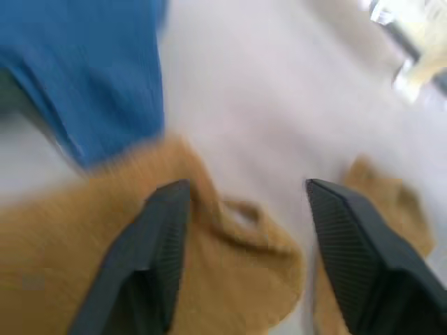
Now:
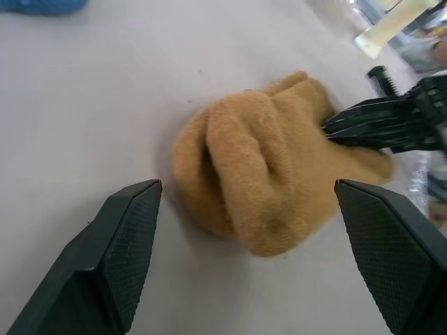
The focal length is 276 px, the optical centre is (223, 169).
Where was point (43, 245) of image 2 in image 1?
out of view
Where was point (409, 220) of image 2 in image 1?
on the gripper
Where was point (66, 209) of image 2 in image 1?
out of view
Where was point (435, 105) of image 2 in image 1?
out of view
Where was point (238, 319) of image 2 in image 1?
out of view
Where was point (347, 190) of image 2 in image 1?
on the gripper
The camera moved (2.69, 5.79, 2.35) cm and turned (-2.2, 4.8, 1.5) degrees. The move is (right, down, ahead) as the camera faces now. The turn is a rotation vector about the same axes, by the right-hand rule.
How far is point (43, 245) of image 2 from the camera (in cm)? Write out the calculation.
Match in image 1: out of view, so can't triangulate
Depth ≈ 7.5 cm
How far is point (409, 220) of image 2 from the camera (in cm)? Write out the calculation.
Match in image 1: it moves with the camera, so can't triangulate
Depth ≈ 6.7 cm
